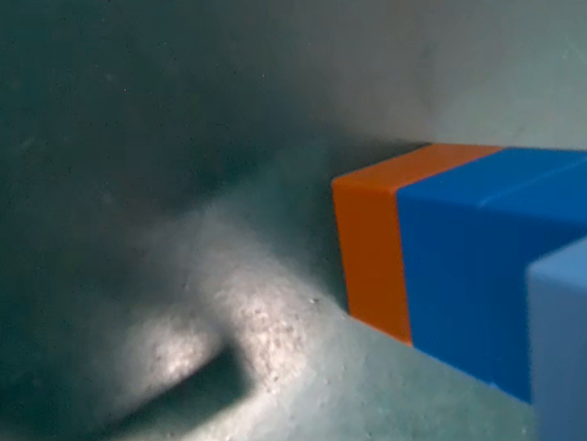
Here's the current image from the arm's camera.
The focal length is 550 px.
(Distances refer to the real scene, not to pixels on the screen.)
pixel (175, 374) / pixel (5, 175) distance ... 4.8 cm
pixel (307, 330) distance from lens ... 12.3 cm
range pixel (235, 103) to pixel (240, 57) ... 0.8 cm
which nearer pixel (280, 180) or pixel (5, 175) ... pixel (5, 175)
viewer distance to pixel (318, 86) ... 11.6 cm
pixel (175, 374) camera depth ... 10.6 cm
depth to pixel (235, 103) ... 10.6 cm
